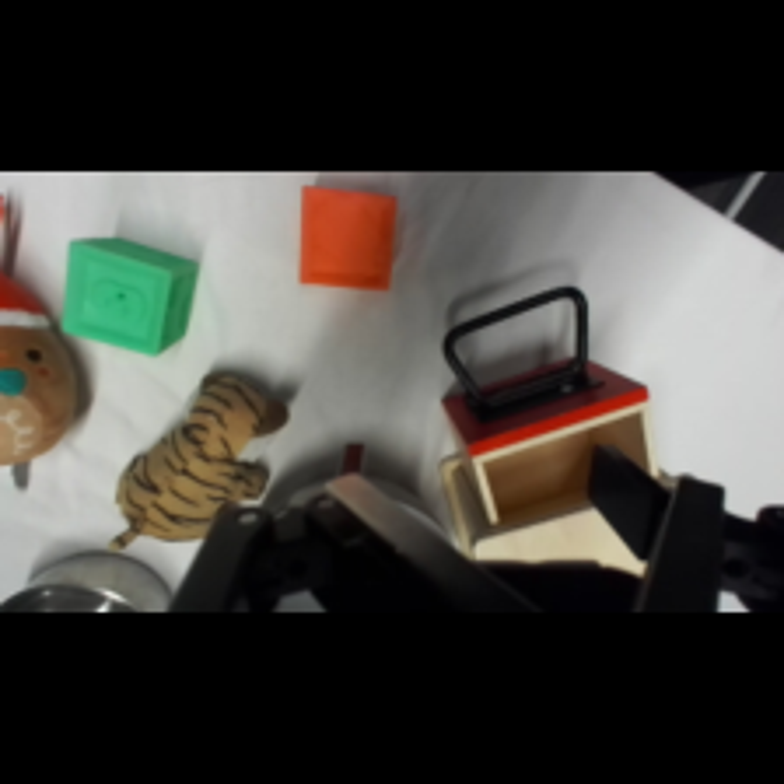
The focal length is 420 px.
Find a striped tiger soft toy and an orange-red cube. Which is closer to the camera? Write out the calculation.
Striped tiger soft toy: at (194, 453), depth ~ 28.3 cm
Orange-red cube: at (348, 236), depth ~ 25.4 cm
Comparison: 25.4 < 28.3
Closer: orange-red cube
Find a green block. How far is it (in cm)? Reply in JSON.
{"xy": [127, 292], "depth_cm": 25.4}
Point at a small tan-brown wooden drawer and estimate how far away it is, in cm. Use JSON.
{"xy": [544, 463], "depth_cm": 35.6}
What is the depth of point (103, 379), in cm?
31.6
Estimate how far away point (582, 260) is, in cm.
32.3
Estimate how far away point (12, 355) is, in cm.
25.7
